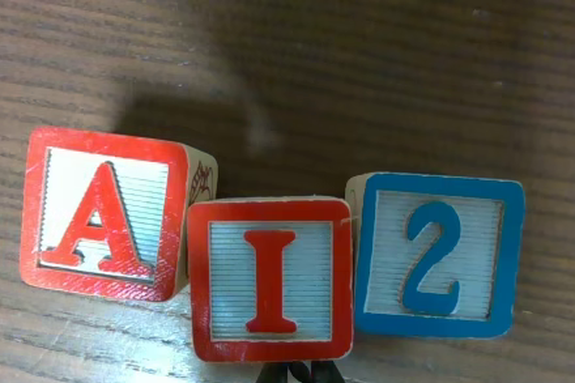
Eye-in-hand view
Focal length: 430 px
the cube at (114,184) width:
1 inch
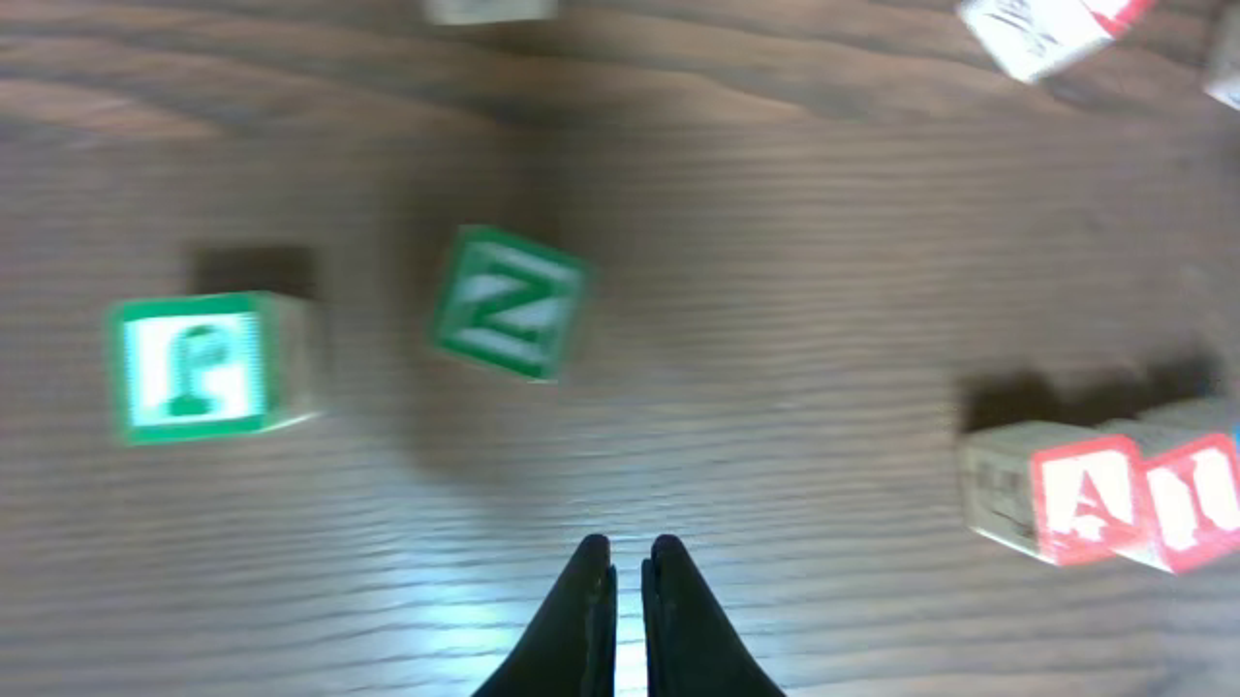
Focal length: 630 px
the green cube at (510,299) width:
1 inch
